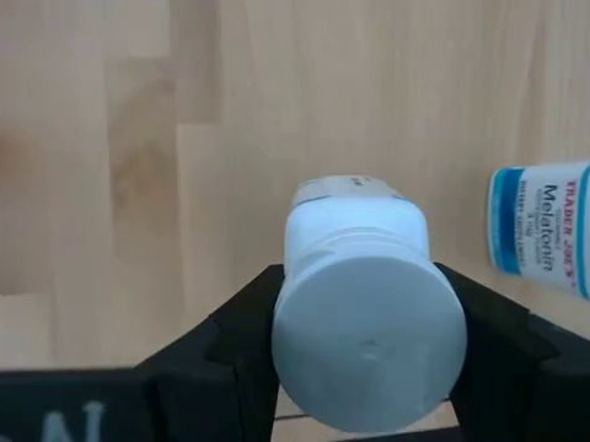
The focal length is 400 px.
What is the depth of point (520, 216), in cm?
16.1
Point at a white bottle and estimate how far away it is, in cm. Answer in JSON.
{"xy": [370, 333], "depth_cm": 7.6}
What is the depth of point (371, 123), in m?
0.170
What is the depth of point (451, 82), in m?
0.176
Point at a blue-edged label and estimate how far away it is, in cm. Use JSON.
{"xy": [536, 194], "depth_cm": 15.4}
